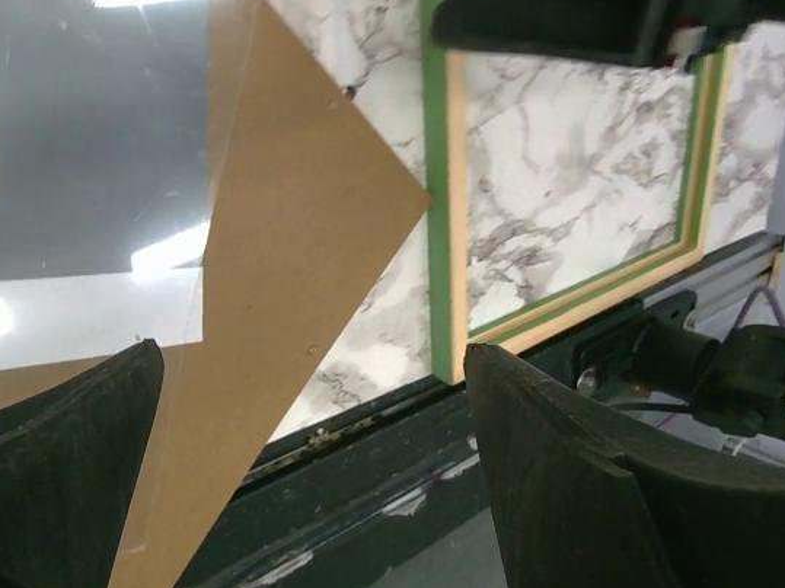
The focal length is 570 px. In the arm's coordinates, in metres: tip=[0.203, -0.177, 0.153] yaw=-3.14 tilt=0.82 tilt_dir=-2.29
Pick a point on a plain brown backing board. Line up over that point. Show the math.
Plain brown backing board: at (319, 205)
Spot straight below the gripper: (150, 257)
Error right in the picture ≈ 0.090 m
Error up in the picture ≈ 0.016 m
Picture right, in the arm's axes = (cos(yaw), sin(yaw)) = (cos(-3.14), sin(-3.14)) = (-1.000, -0.002)
Picture up, in the arm's axes = (-sin(yaw), cos(yaw)) = (0.002, -1.000)
Move = error right · picture right + error up · picture up = 0.090 · (-1.000, -0.002) + 0.016 · (0.002, -1.000) = (-0.090, -0.016) m
Target = tip + move = (0.203, -0.177) + (-0.090, -0.016) = (0.113, -0.193) m
Length of the move = √((-0.090)² + (-0.016)²) = 0.091 m
Lined up to begin with (within 0.02 m)? 0.091 ≥ 0.02, so no
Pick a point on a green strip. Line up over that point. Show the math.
Green strip: at (436, 67)
Spot straight below the gripper: (150, 257)
Error right in the picture ≈ 0.163 m
Error up in the picture ≈ 0.087 m
Picture right, in the arm's axes = (cos(yaw), sin(yaw)) = (cos(-3.14), sin(-3.14)) = (-1.000, -0.002)
Picture up, in the arm's axes = (-sin(yaw), cos(yaw)) = (0.002, -1.000)
Move = error right · picture right + error up · picture up = 0.163 · (-1.000, -0.002) + 0.087 · (0.002, -1.000) = (-0.163, -0.087) m
Target = tip + move = (0.203, -0.177) + (-0.163, -0.087) = (0.040, -0.264) m
Length of the move = √((-0.163)² + (-0.087)²) = 0.185 m
Lined up to begin with (within 0.02 m)? 0.185 ≥ 0.02, so no
